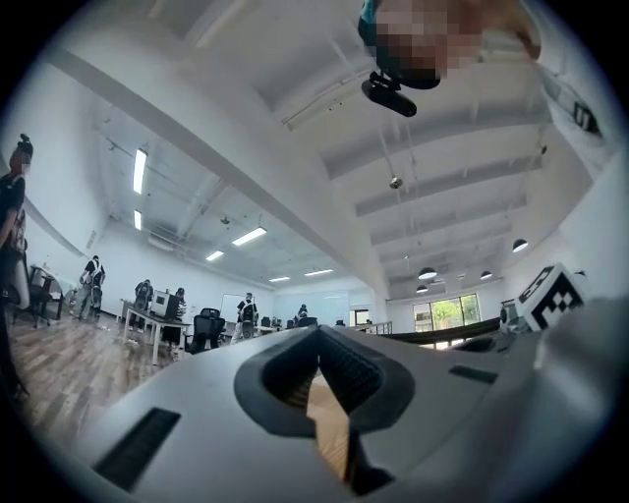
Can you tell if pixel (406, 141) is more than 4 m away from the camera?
no
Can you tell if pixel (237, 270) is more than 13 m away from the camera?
no
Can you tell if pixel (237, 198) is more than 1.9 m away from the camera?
yes
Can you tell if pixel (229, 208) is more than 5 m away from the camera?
no
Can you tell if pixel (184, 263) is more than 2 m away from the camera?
yes
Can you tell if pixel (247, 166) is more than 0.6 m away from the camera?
yes
